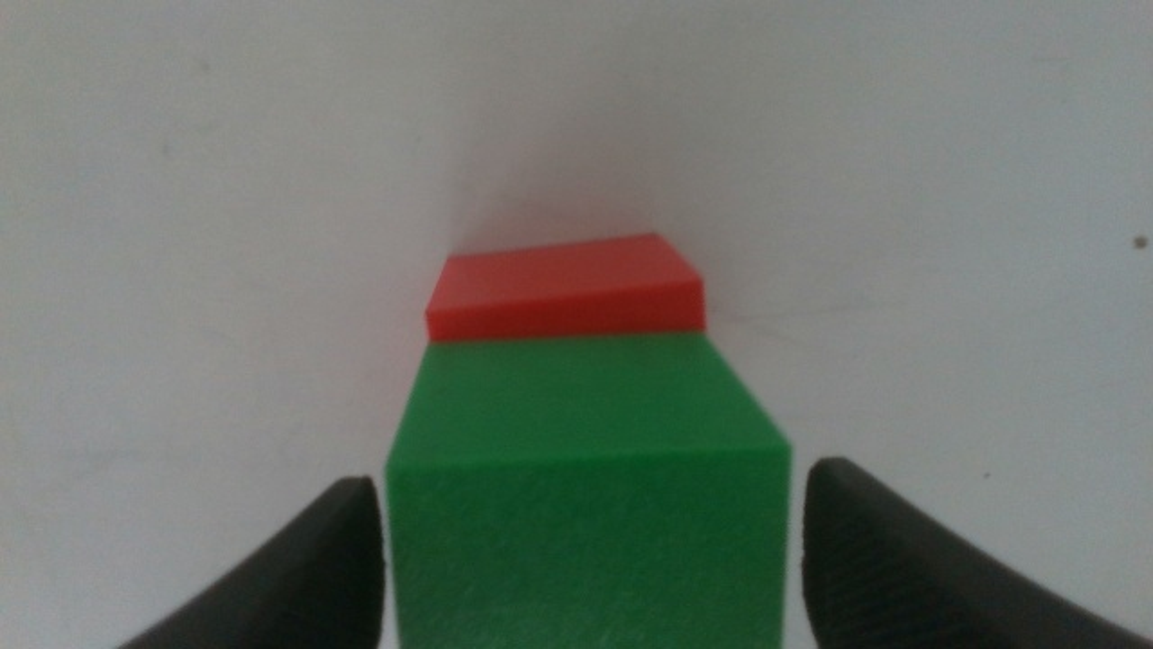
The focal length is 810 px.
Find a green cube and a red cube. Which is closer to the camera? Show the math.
Green cube: at (590, 487), depth: about 9.6 cm
Red cube: at (562, 287), depth: about 16.0 cm
Comparison: 9.6 < 16.0
Closer: green cube
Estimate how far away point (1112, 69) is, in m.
0.19
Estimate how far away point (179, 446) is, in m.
0.19
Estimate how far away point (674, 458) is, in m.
0.10
